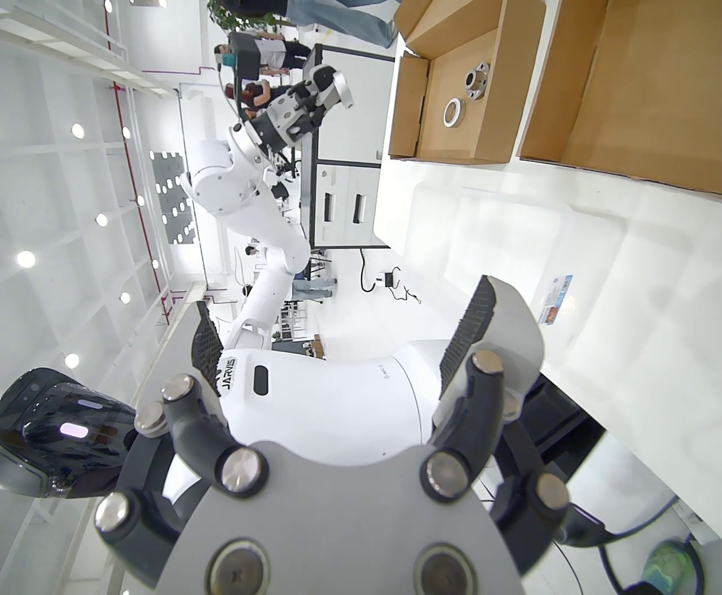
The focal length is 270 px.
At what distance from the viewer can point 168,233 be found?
18.361 feet

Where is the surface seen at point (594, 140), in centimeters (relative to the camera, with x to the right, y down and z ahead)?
(28.2, -16.7, 27.8)

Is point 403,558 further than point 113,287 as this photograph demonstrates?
No

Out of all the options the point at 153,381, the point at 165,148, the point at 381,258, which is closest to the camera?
the point at 153,381

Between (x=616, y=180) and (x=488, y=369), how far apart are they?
0.35 m

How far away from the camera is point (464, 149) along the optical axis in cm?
48.9

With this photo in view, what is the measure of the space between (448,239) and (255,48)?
44.4cm

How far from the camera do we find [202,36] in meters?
4.31

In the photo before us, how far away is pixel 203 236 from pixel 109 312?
7.047 ft

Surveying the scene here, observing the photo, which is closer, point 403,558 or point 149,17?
point 403,558

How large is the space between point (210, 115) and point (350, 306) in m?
4.51

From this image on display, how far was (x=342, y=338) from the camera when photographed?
388.3cm

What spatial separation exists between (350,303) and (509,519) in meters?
3.42

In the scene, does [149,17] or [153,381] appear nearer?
[153,381]

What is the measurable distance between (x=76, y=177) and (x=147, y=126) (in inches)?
73.79

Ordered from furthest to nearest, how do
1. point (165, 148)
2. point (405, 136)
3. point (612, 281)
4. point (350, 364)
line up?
point (165, 148), point (405, 136), point (350, 364), point (612, 281)

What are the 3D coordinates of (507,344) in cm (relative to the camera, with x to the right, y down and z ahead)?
(4.8, 1.7, 7.9)

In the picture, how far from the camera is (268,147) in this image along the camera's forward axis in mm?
413

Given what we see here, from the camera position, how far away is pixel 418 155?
65.0 cm

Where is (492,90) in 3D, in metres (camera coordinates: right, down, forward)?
(0.199, -0.267, 0.345)

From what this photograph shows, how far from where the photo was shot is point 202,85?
4695 mm

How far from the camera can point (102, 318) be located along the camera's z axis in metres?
4.14

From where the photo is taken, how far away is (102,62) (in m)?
3.49
